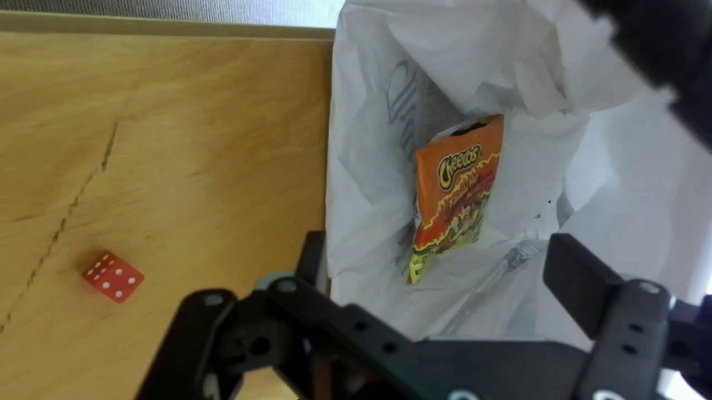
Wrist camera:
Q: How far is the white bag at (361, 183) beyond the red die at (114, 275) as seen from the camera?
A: Approximately 11.8cm.
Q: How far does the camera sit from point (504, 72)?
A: Its depth is about 29.4cm.
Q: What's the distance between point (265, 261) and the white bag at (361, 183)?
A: It comes to 8.6cm.
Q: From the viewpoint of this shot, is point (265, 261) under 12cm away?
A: no
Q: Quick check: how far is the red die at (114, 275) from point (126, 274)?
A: Somewhere around 0.5cm.
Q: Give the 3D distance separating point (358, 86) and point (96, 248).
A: Just about 17.4cm.
